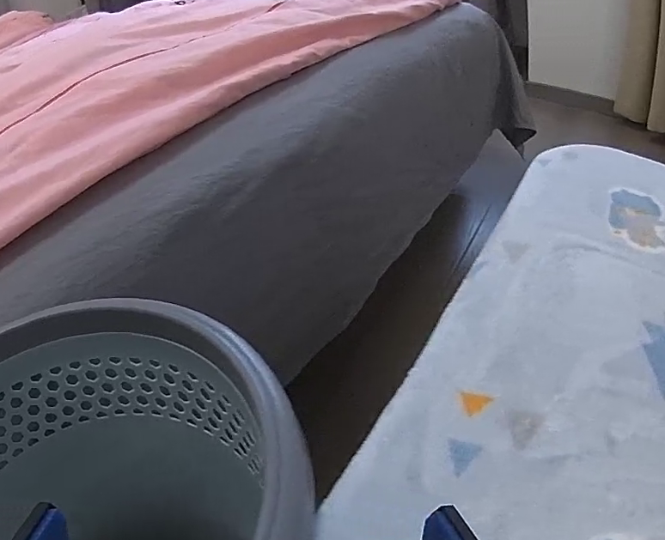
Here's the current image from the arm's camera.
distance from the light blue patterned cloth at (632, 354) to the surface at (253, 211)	33 centimeters
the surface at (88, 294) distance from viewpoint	34 centimeters
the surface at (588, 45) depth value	160 centimeters
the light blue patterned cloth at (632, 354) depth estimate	25 centimeters
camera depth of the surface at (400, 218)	71 centimeters
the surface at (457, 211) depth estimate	125 centimeters
